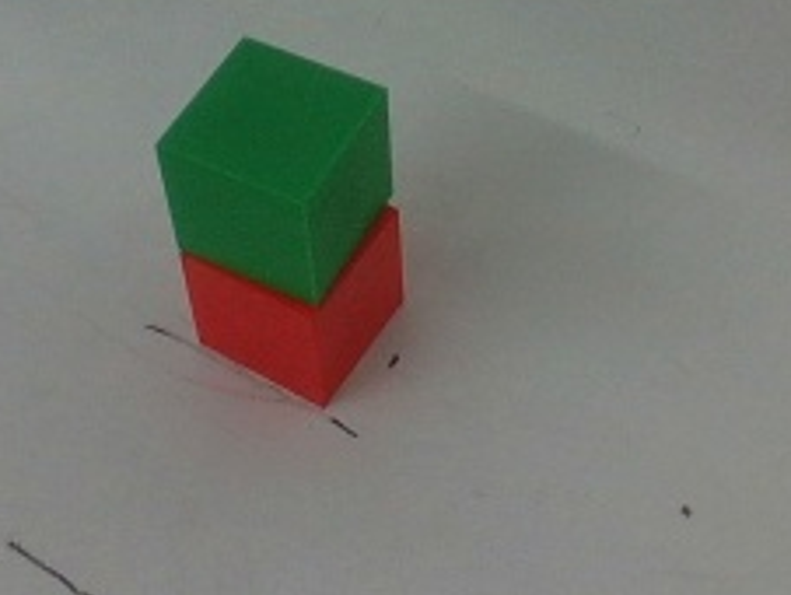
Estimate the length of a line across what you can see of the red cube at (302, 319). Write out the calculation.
Actual size ≈ 6.7 cm
Opposite edges: (204, 343), (401, 295)
Apparent size = √((401 - 204)² + (343 - 295)²) = 203 px
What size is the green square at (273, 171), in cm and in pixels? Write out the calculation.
Actual size ≈ 6.9 cm
Opposite edges: (231, 271), (319, 65)
Apparent size = √((319 - 231)² + (271 - 65)²) = 224 px
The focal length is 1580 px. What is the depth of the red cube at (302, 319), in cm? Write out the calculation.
Depth = focal length · actual size / apparent size = 1580 · 6.7 / 203 = 52.1 cm
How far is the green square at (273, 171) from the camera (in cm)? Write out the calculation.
Depth = focal length · actual size / apparent size = 1580 · 6.9 / 224 = 48.7 cm
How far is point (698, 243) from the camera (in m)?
0.549
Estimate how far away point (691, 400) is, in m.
0.507
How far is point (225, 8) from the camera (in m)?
0.632
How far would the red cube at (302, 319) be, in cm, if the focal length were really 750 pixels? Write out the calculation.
Depth = focal length · actual size / apparent size = 750 · 6.7 / 203 = 24.8 cm
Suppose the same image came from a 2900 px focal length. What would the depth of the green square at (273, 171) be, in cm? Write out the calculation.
Depth = focal length · actual size / apparent size = 2900 · 6.9 / 224 = 89.3 cm
